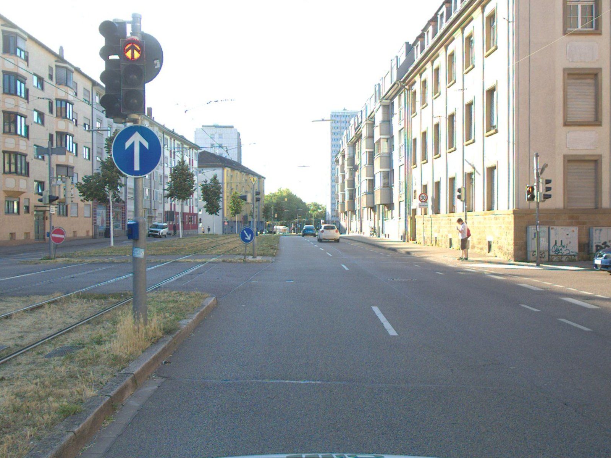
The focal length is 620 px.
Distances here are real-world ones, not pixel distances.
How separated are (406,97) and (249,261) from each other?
2611cm

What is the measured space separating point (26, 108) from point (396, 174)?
29149 millimetres

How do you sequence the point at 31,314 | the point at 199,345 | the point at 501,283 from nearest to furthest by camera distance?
the point at 199,345 < the point at 31,314 < the point at 501,283

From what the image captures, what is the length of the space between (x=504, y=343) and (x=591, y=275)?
1163 centimetres

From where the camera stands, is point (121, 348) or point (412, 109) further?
point (412, 109)

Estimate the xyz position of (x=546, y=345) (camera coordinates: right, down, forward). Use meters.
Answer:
(3.14, 1.45, 8.06)

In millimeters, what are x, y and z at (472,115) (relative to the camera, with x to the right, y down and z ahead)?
(8392, -5443, 30932)

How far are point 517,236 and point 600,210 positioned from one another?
138 inches

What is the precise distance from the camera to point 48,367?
6.20 m

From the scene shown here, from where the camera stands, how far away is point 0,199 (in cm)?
4395

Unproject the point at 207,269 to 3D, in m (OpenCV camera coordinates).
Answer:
(-3.15, 1.24, 19.87)

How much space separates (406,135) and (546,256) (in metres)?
23.0

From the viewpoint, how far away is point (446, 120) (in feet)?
117

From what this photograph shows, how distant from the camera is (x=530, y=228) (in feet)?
81.6

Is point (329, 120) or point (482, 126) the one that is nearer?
point (482, 126)

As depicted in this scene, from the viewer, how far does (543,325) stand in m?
9.61

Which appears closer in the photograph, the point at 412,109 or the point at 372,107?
the point at 412,109

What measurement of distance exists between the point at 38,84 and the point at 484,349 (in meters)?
50.9

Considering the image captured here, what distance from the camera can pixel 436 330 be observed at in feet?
29.9

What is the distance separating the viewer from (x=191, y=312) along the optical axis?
377 inches

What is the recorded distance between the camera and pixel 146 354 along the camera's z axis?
669cm

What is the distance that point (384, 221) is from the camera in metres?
56.9

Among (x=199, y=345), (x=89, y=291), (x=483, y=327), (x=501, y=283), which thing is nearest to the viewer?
(x=199, y=345)
